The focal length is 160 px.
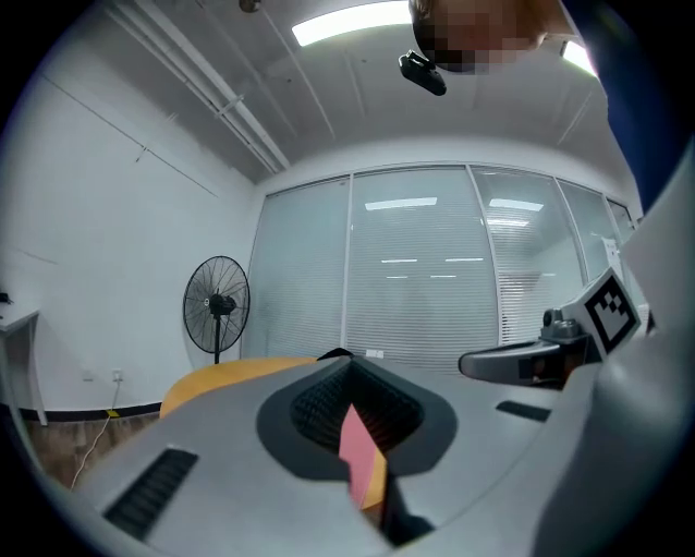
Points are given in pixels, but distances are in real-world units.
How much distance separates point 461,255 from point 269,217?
1.796m

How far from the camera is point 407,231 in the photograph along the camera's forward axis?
1154 millimetres

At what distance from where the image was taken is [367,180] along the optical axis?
1364 mm

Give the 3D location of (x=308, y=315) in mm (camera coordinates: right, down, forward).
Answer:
(-298, 286, 1230)

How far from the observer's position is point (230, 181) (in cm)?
144.3

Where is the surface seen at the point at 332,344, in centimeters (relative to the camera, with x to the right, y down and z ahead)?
(-10.6, 47.6, 112.5)

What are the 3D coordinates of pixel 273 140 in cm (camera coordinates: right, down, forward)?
(-99.0, -186.6, 172.2)

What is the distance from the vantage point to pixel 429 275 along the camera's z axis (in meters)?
1.043

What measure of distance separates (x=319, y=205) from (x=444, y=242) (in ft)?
3.646

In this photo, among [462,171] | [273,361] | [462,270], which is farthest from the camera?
[462,171]

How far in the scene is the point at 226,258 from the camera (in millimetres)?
1138

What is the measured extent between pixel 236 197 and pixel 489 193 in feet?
8.111

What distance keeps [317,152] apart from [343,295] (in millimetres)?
1703

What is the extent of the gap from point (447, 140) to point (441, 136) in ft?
0.244

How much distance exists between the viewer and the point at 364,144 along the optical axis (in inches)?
57.76

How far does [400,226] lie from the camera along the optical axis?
1.181 m

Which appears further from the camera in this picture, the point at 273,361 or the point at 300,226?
the point at 300,226

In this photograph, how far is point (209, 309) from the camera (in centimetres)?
103.4

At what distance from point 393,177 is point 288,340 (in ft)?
5.434

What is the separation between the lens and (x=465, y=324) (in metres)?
0.901

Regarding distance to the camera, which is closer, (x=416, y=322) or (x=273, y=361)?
(x=273, y=361)

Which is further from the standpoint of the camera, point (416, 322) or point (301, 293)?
point (301, 293)

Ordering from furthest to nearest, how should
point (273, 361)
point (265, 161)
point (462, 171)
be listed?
point (265, 161)
point (462, 171)
point (273, 361)
